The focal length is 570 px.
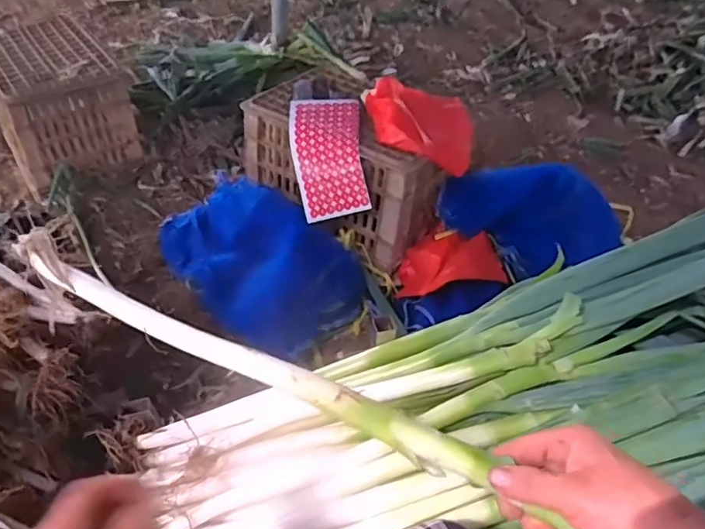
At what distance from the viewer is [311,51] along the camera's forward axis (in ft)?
7.096

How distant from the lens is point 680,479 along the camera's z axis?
0.528m

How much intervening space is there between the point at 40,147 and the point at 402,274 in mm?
1025

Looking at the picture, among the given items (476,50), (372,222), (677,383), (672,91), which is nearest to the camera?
(677,383)

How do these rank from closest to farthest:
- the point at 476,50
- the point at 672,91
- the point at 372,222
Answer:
the point at 372,222 → the point at 672,91 → the point at 476,50

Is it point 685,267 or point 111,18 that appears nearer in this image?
point 685,267

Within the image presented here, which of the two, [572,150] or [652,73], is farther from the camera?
[652,73]

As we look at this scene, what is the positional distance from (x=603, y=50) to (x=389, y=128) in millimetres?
1528

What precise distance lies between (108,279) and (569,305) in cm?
104.1

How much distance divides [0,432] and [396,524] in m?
0.576

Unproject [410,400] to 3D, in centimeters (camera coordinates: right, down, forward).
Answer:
(6.4, 15.2, 63.0)

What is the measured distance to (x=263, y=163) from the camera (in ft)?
4.722

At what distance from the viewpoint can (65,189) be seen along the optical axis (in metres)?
1.540

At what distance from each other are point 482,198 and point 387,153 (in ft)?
0.834

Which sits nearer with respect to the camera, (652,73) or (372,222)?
(372,222)

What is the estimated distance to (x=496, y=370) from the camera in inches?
24.39

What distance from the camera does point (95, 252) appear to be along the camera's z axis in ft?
4.628

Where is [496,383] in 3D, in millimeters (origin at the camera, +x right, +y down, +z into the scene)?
(153, 128, 618)

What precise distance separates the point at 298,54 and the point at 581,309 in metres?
1.803

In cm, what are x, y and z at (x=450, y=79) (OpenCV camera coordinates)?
(38.0, -72.8, 235.0)

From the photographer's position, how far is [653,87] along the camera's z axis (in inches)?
86.89

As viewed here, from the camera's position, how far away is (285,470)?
0.663 m

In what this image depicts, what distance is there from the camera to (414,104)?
135.2cm
